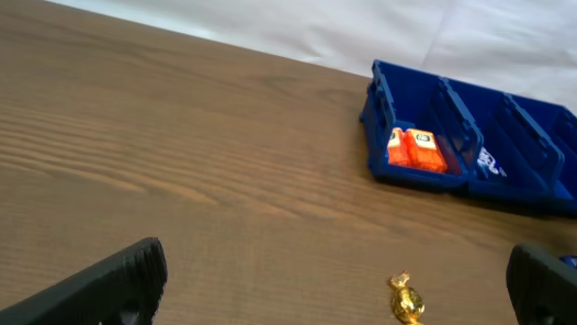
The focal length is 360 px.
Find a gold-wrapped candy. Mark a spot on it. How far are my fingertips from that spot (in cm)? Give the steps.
Where the fingertips would meet: pixel (330, 264), depth ≈ 9.6 cm
Gold-wrapped candy: pixel (406, 302), depth ≈ 27.1 cm
Forward = object depth - fingertip depth = 27.1 - 9.6 = 17.5 cm
Right of the fingertips ≈ 5.9 cm
Down from the fingertips ≈ 9.4 cm
Distance = sqrt(forward^2 + right^2 + down^2) = sqrt(17.5^2 + 5.9^2 + 9.4^2) = 20.7 cm
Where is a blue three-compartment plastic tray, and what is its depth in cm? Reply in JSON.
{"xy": [518, 146], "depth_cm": 44.1}
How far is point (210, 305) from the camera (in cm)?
24.0
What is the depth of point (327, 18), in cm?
57.1
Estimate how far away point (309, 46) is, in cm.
59.8
